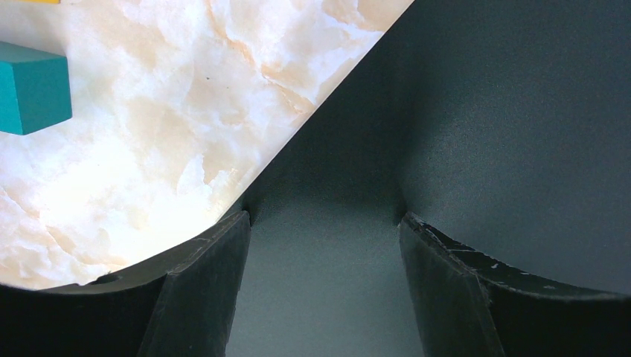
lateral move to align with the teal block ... 100 millimeters left
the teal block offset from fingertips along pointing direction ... 13 millimeters
